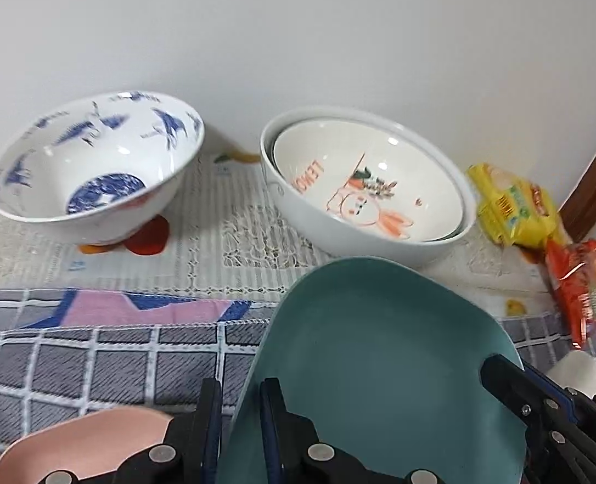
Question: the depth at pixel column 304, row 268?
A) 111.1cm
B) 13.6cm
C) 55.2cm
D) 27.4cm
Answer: D) 27.4cm

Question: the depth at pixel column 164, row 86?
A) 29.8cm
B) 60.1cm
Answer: A) 29.8cm

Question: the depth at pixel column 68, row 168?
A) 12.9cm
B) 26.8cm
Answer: B) 26.8cm

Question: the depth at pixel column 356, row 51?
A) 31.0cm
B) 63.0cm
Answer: A) 31.0cm

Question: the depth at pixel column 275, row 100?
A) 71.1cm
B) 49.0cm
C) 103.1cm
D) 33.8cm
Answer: D) 33.8cm

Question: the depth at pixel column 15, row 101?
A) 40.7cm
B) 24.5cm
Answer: B) 24.5cm

